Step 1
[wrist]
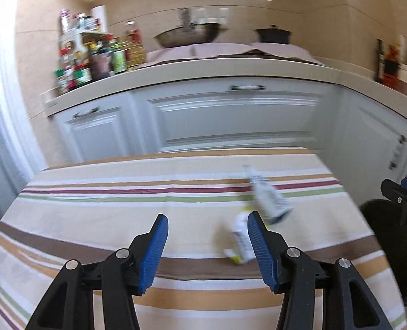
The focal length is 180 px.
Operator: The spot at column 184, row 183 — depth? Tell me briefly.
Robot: Around 29.5cm.
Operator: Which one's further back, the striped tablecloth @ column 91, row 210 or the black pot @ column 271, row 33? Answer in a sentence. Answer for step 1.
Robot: The black pot lies farther out.
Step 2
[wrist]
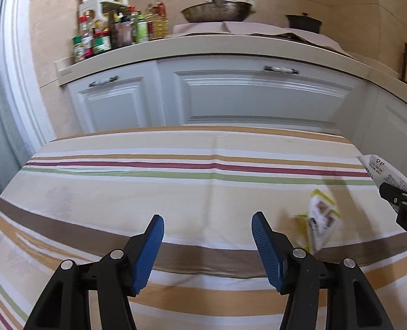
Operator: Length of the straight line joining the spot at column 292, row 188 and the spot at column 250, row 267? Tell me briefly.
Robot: Best guess: 11.3cm.
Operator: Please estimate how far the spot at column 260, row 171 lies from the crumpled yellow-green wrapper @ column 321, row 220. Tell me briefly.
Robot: Somewhere around 10.9cm.
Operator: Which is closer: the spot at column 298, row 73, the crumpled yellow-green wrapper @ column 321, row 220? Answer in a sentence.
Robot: It looks like the crumpled yellow-green wrapper @ column 321, row 220 is nearer.
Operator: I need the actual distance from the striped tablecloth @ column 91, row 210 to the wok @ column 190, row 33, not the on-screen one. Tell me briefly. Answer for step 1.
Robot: roughly 70.0cm
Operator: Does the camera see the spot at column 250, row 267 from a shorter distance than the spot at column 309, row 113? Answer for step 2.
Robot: Yes
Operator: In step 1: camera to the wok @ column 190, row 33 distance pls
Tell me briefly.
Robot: About 59.1cm from the camera.
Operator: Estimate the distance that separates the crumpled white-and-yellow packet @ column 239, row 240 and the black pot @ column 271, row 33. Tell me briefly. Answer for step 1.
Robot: About 87.8cm apart.
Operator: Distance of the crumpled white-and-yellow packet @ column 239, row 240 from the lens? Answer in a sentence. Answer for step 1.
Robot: I'd say 17.4cm.
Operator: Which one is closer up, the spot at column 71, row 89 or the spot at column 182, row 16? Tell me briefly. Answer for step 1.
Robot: The spot at column 182, row 16, I think.
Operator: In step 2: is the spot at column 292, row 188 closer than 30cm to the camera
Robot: Yes
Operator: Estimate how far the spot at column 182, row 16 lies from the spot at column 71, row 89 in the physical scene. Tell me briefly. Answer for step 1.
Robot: ~50.6cm
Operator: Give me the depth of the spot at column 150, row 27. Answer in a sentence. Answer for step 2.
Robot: I'd estimate 61.9cm.
